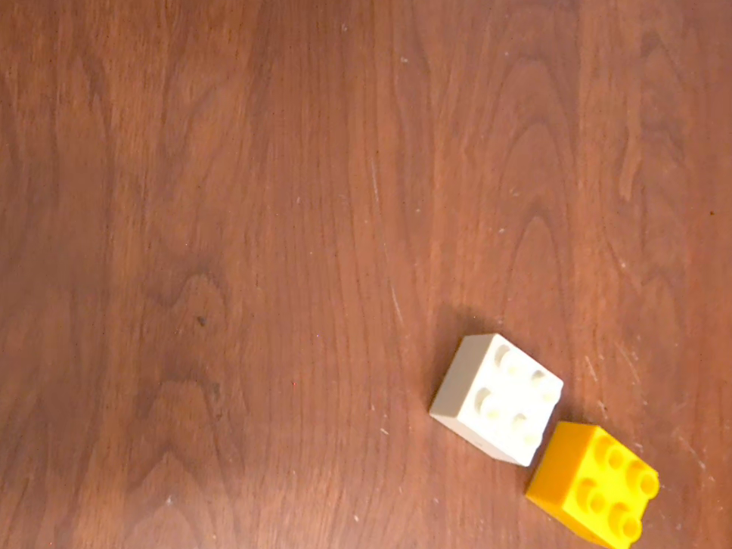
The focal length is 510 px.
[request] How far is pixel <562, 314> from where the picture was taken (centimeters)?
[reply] 21.6 cm, roughly.
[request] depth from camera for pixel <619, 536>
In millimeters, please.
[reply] Close to 186 mm.
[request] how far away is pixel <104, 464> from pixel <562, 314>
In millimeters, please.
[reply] The distance is about 177 mm.
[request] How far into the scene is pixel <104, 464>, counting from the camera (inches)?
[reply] Roughly 5.6 in from the viewpoint.
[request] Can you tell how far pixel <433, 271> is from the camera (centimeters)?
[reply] Pixel <433, 271> sits about 19.6 cm away.
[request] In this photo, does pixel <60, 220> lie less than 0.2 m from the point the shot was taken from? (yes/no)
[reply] yes
